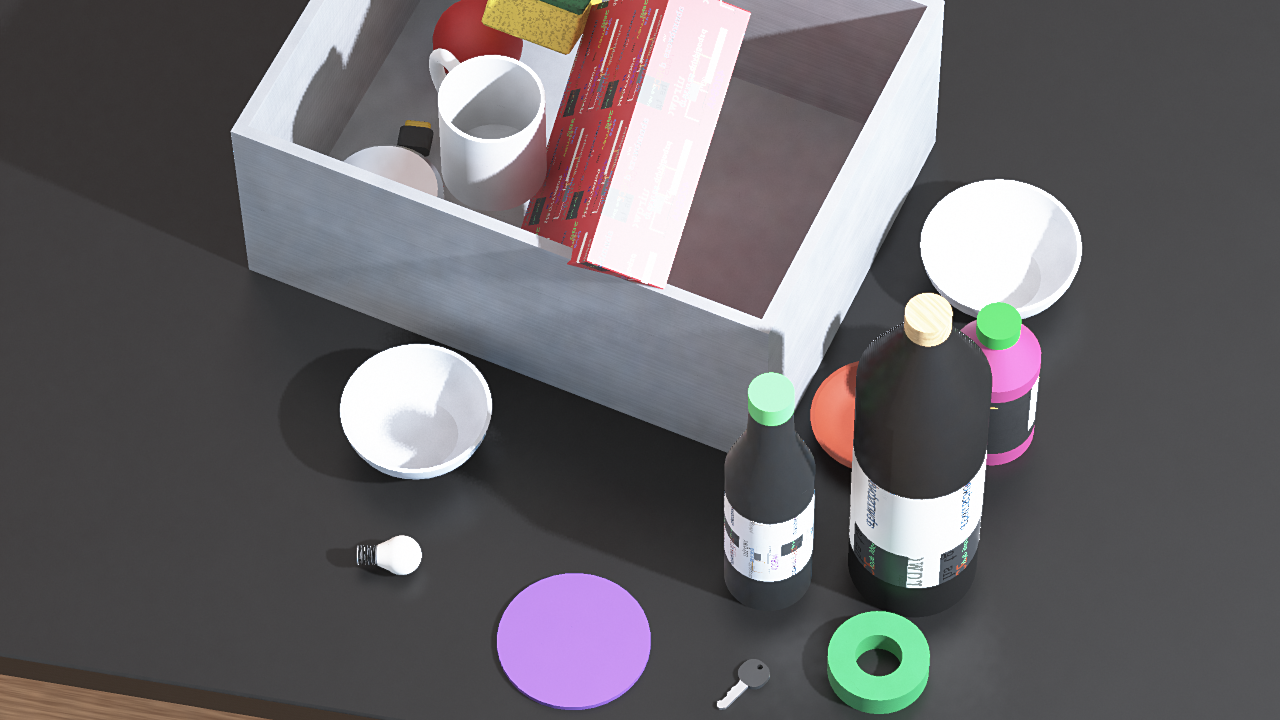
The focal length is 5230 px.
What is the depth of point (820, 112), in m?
3.766
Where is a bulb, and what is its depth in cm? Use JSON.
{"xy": [392, 555], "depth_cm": 354.7}
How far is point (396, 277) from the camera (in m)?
3.620
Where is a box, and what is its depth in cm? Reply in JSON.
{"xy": [635, 132], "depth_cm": 348.1}
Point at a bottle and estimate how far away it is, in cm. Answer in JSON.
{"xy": [769, 502], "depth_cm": 342.9}
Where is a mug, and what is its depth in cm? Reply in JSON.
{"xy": [490, 129], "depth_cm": 363.1}
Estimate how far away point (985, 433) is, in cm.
339.6
